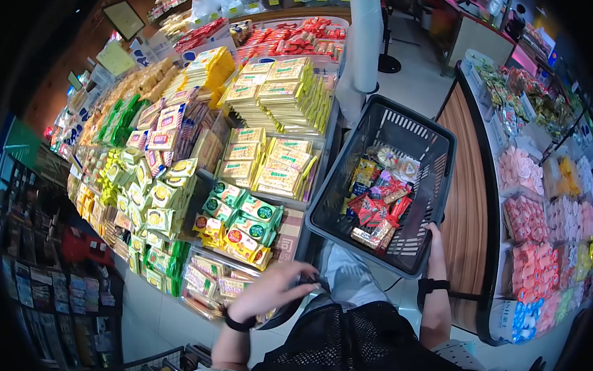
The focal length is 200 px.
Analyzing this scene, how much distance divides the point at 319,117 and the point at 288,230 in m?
0.351

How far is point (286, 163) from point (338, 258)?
31.8cm

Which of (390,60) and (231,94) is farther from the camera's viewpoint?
(390,60)

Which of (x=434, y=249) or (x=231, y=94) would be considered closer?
(x=434, y=249)

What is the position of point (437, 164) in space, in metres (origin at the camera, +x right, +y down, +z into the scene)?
(0.453, -0.074, 0.534)

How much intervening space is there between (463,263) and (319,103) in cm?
95.6

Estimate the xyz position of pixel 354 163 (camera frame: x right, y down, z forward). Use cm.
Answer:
(22.0, -8.6, 75.1)

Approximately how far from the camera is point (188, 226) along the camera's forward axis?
1.781ft

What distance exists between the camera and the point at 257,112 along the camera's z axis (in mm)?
589

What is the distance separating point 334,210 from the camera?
723 mm

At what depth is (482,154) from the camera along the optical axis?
65.6 centimetres

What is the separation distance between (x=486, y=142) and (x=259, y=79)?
3.372 ft

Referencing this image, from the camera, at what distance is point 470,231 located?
2.241ft

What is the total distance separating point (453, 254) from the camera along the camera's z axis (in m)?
0.789

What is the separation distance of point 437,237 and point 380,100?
439 mm

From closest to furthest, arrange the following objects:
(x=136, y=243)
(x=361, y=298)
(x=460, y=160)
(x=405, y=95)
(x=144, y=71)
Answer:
(x=361, y=298) < (x=136, y=243) < (x=144, y=71) < (x=460, y=160) < (x=405, y=95)

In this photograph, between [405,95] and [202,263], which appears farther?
[405,95]

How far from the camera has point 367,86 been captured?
50.8 centimetres

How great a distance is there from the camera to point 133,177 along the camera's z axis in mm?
447

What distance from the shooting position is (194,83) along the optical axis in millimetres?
561

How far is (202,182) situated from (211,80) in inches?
12.81

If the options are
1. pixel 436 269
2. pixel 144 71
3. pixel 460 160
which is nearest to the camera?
pixel 436 269

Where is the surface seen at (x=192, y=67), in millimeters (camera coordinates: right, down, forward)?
(-346, -396, 526)
